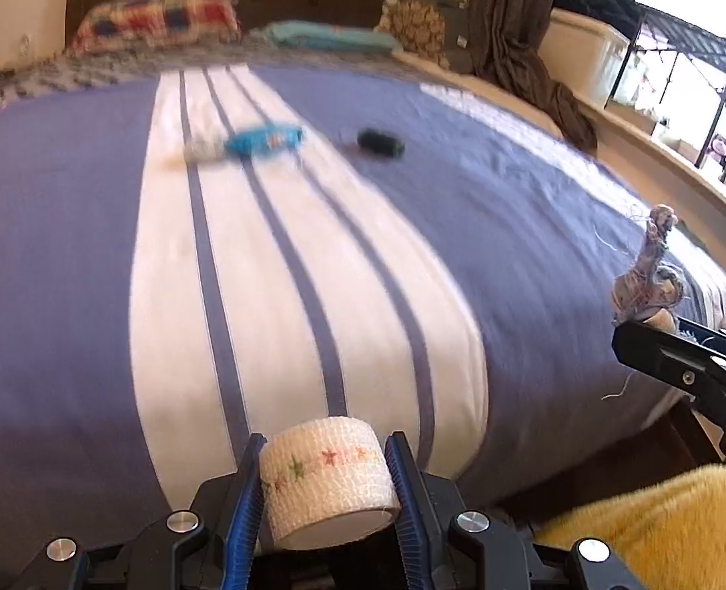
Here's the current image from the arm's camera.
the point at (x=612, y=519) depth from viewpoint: 35.9 cm
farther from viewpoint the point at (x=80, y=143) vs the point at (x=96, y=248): The point at (x=80, y=143)
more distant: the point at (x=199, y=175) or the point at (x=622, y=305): The point at (x=199, y=175)
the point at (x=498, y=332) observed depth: 25.7 cm
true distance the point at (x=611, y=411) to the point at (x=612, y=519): 16.4 cm
